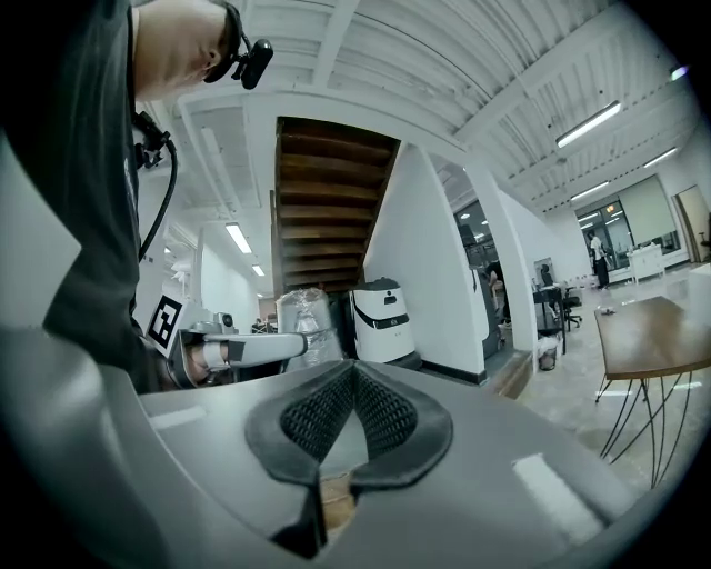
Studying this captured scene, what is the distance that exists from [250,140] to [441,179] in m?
7.375

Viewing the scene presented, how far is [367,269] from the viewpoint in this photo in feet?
9.123

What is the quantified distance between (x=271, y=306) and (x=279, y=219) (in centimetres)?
459.1

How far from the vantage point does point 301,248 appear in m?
2.172

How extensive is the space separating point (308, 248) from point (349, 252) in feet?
1.936

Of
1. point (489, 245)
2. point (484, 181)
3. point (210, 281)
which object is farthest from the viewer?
point (489, 245)

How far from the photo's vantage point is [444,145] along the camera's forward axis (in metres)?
1.438

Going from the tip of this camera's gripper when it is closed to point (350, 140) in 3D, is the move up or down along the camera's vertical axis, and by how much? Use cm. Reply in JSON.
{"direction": "up", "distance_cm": 143.8}

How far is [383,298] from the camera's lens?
170.5 centimetres

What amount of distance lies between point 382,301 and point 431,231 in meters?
0.847

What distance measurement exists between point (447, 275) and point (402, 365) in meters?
0.979

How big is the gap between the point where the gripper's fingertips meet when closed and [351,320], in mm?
1842

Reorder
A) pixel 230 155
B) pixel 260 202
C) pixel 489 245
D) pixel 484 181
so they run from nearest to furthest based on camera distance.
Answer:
1. pixel 230 155
2. pixel 484 181
3. pixel 260 202
4. pixel 489 245

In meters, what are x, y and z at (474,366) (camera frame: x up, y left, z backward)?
(-0.753, -1.007, -1.156)

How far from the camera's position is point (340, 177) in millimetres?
1686

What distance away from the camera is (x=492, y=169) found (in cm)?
195.1

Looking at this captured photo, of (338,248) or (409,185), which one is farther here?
(338,248)

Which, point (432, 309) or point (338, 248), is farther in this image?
point (338, 248)

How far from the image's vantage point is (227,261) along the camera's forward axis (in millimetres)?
3352

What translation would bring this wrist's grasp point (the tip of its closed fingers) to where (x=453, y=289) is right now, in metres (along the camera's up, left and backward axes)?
(-0.051, -0.858, -1.238)

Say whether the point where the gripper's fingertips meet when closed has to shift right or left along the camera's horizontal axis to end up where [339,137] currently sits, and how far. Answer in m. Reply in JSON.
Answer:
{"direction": "left", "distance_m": 0.161}

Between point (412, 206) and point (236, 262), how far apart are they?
14.439 feet

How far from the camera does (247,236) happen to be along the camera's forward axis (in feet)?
10.024

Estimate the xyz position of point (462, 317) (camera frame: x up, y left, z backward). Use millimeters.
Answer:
(-338, -905, -1271)

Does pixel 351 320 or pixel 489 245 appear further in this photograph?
pixel 489 245

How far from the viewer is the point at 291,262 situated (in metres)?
2.315

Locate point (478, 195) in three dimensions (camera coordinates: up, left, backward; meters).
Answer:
(1.038, -1.531, -1.712)
